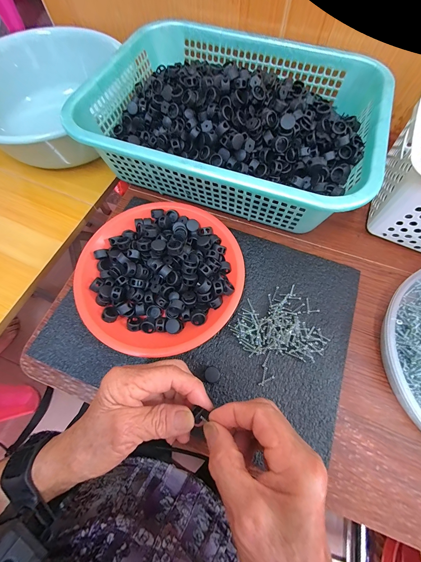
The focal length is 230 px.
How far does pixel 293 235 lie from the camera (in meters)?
0.340

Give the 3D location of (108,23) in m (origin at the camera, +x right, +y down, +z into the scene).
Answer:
(-0.196, -0.496, 0.453)

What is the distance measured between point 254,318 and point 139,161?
24.5cm

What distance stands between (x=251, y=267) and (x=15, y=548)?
30.6cm

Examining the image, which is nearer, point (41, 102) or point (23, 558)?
point (23, 558)

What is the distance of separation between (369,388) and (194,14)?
23.98 inches

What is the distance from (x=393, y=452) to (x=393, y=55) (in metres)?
0.529

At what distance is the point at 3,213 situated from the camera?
0.416 m

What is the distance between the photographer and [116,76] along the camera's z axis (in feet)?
1.137

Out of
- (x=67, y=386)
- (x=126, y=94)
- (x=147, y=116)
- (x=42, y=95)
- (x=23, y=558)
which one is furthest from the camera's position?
(x=42, y=95)

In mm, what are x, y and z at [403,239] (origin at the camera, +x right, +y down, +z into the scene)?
(259, -55, 315)

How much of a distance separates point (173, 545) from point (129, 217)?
34.8 cm

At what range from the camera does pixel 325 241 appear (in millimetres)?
338

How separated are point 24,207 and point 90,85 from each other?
0.257 m

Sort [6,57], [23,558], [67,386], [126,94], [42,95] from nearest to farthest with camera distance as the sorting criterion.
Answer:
[23,558]
[67,386]
[126,94]
[6,57]
[42,95]

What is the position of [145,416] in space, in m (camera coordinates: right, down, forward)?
(-0.051, 0.105, 0.182)

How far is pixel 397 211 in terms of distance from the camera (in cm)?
28.6

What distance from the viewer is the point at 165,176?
1.025ft

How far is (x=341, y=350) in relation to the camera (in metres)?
0.271

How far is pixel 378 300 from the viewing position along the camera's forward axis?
30.3 centimetres

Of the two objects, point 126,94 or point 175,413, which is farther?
point 126,94

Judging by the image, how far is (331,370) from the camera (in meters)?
0.262

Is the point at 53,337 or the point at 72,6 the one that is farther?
the point at 72,6
